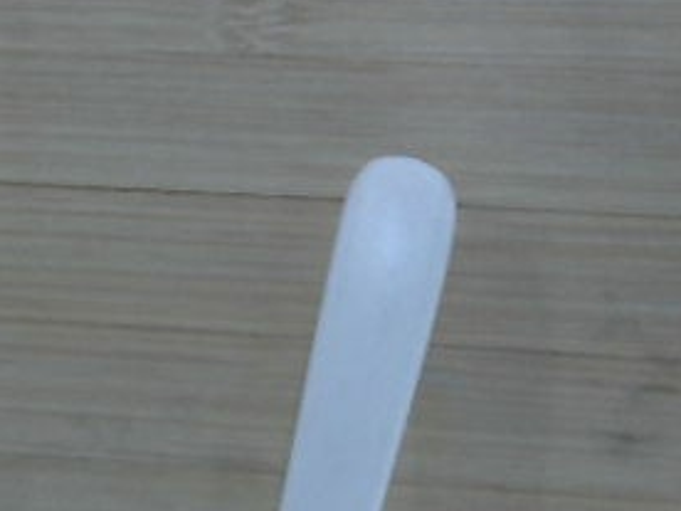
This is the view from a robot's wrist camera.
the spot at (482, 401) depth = 18.6 cm
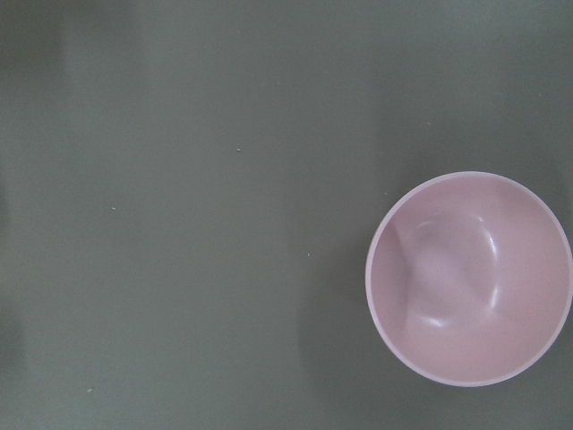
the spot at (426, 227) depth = 30.8 cm
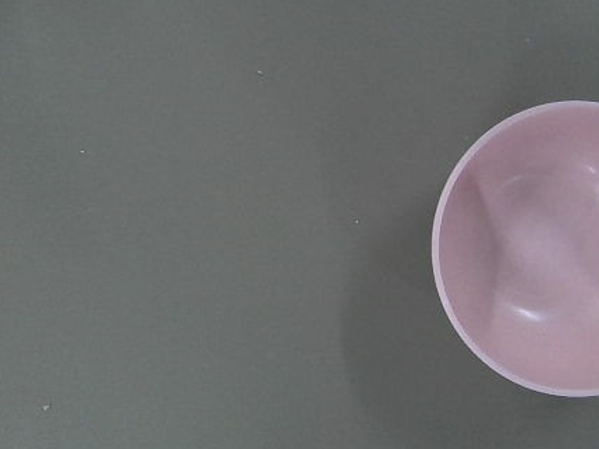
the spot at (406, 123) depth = 34.0 cm
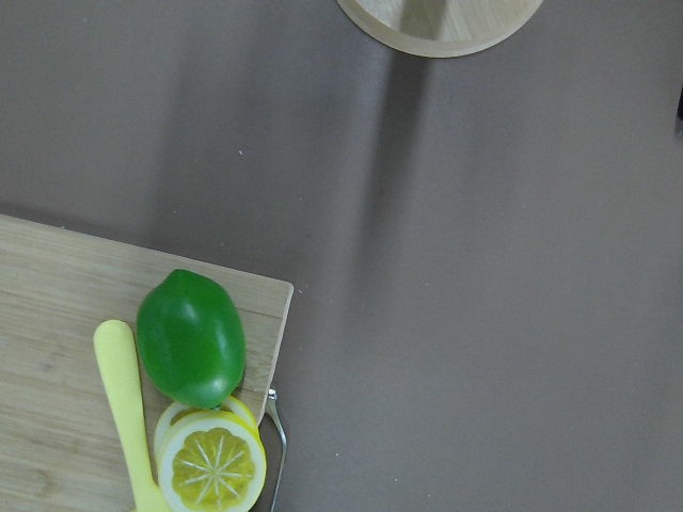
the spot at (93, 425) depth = 28.4 cm
